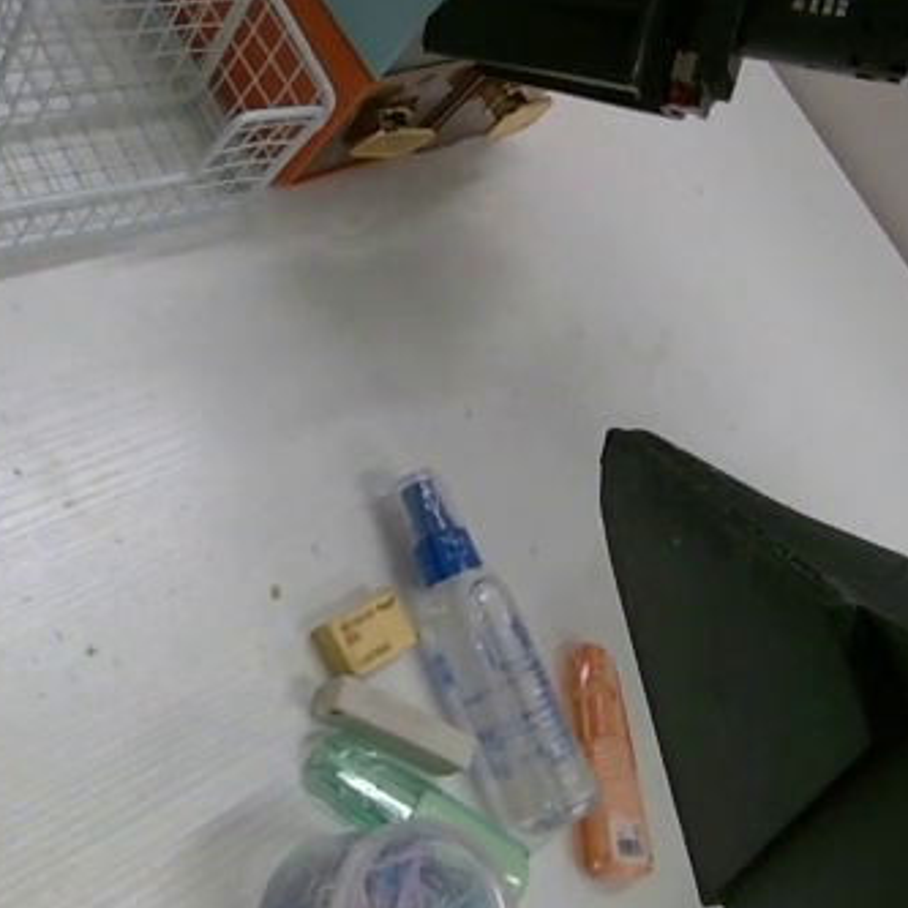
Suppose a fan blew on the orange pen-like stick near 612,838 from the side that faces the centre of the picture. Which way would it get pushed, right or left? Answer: Right.
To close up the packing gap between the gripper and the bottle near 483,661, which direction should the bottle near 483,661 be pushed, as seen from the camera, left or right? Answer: Left.
